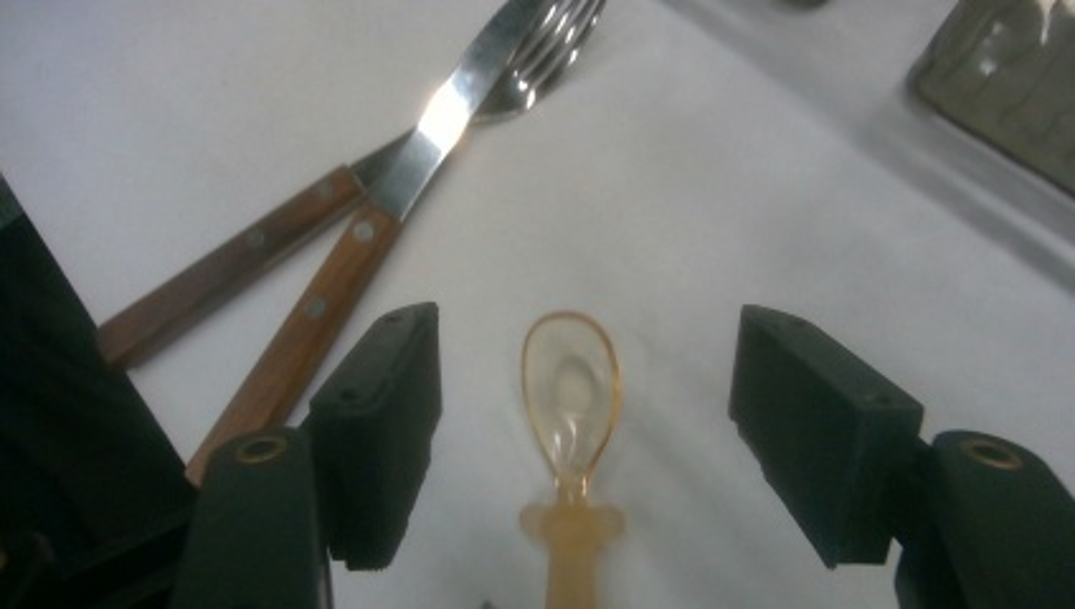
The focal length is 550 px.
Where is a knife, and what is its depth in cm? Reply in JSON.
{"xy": [275, 386], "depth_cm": 16.2}
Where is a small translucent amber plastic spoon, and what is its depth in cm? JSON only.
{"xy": [569, 356], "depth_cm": 16.3}
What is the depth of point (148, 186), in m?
0.20
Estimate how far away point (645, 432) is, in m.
0.15
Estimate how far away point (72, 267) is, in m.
0.20
